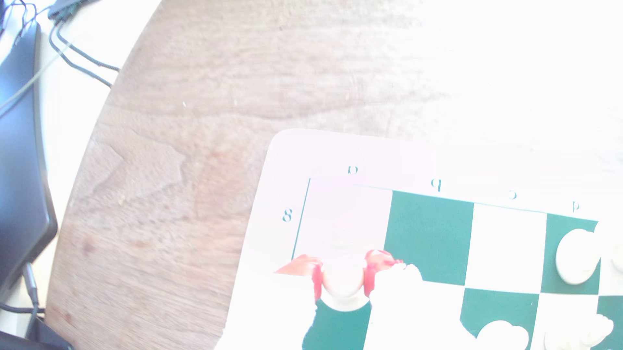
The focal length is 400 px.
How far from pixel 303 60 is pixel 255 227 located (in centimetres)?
9.1

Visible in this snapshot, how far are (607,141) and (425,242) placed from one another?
0.398 ft

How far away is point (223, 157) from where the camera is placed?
0.188 metres

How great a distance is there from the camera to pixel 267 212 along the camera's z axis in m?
0.174

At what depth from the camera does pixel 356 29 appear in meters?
0.206

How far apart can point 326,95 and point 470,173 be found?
78 millimetres

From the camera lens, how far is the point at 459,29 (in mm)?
198

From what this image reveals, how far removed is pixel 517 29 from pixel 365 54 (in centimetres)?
9.5

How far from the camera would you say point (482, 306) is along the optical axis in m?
0.147

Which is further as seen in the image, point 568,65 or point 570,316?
point 568,65

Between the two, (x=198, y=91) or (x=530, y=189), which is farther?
(x=198, y=91)

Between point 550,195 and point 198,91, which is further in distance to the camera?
point 198,91

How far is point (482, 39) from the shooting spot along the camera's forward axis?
0.638ft

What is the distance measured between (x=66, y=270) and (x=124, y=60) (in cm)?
14.8

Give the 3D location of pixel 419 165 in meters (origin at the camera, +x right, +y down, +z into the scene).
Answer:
(0.041, -0.008, 0.173)

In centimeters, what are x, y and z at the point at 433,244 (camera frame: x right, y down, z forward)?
(4.4, 2.5, 16.0)

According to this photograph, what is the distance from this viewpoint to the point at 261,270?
0.541 feet

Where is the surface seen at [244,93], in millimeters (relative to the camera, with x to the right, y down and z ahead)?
(-43, -46, 200)

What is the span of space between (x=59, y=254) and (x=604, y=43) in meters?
0.376

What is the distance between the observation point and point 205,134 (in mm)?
195

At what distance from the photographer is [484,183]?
166mm
